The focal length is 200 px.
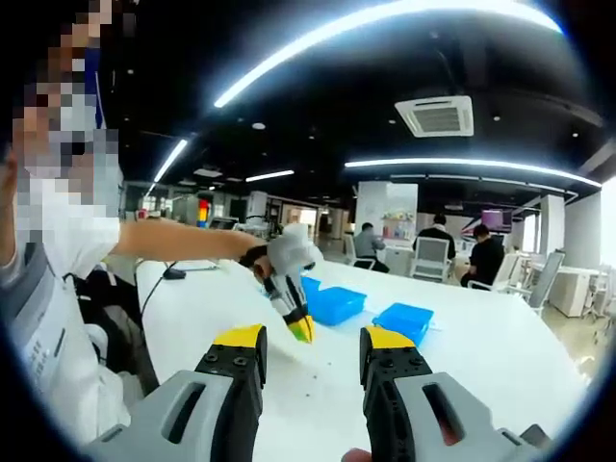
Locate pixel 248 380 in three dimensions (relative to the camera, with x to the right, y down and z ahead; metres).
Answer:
(-0.024, 0.056, 0.060)

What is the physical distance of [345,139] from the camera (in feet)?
10.97

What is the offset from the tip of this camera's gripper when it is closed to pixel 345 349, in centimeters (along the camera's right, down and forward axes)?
(5.9, 19.0, 24.9)

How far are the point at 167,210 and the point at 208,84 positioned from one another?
4167mm

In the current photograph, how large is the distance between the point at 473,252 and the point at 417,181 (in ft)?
11.22

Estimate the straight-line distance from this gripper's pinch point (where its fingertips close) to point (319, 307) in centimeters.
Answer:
41.2

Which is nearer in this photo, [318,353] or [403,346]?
[403,346]

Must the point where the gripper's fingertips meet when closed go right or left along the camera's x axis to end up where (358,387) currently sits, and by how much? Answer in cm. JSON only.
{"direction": "right", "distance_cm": 6.5}

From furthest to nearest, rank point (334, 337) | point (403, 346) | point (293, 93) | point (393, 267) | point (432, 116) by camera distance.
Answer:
point (393, 267), point (293, 93), point (432, 116), point (334, 337), point (403, 346)

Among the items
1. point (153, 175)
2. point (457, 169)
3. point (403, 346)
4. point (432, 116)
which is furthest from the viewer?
point (153, 175)

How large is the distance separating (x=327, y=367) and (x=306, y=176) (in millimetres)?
4840

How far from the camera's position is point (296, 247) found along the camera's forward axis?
30.3 cm

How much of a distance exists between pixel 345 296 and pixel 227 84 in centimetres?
284.8

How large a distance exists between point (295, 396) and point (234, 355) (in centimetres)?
24.8

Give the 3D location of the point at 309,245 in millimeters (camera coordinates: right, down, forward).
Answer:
(-4, 19, 309)

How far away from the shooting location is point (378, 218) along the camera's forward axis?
4.38 metres

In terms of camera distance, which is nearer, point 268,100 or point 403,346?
point 403,346

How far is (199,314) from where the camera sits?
1.449ft

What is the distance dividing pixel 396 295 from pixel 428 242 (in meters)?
1.94

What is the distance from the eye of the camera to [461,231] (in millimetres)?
4153

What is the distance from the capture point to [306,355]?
349 mm

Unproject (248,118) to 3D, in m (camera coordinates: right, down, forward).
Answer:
(-1.055, -1.924, 2.904)

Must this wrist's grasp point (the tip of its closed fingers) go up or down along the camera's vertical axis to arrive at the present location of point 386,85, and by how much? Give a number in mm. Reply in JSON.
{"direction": "up", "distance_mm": 1776}

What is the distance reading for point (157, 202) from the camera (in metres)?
4.61

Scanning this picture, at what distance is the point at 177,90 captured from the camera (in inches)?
75.79

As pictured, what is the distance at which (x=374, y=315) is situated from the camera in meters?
0.56

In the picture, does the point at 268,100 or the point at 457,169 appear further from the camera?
the point at 457,169
